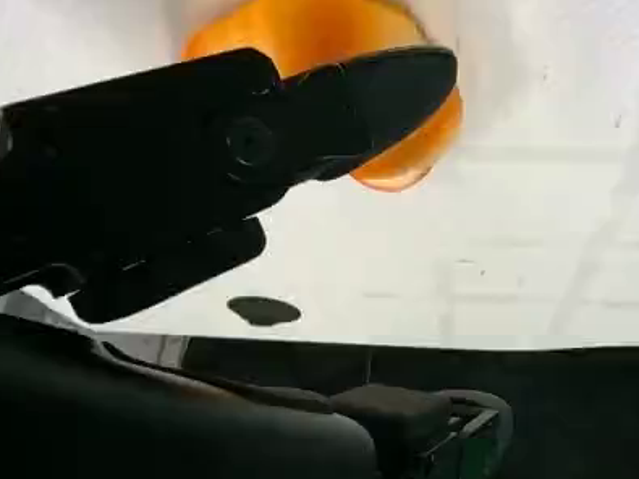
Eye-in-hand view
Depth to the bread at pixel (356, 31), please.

about 215 mm

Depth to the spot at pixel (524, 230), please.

about 342 mm

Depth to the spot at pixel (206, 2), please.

about 234 mm

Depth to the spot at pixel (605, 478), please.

about 729 mm

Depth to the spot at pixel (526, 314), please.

about 445 mm

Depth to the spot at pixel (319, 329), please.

about 544 mm

